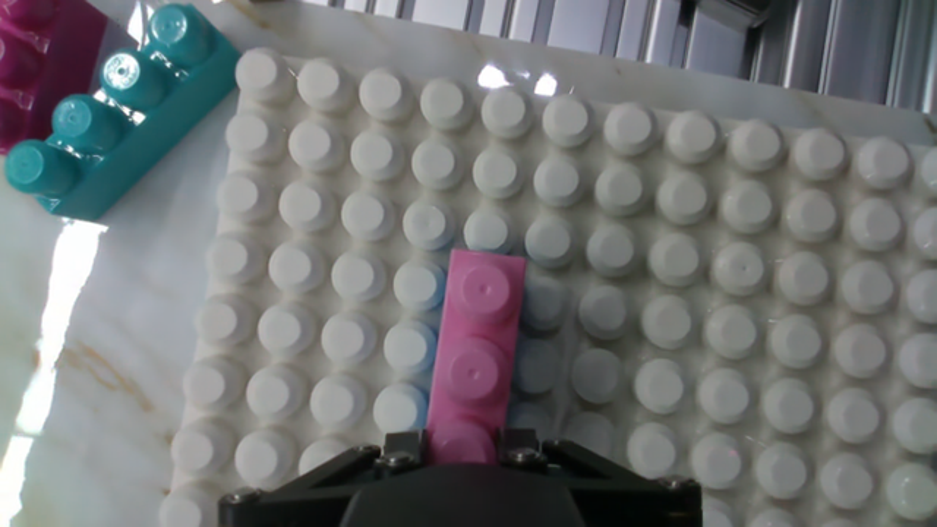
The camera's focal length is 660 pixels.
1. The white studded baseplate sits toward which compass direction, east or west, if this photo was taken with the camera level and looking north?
East.
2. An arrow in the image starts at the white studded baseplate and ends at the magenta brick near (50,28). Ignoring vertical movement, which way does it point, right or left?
Left.
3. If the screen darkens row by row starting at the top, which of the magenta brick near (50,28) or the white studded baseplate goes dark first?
The magenta brick.
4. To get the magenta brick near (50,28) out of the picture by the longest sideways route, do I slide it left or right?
Right.
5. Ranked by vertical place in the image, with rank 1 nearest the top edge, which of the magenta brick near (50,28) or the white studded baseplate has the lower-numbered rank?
The magenta brick.
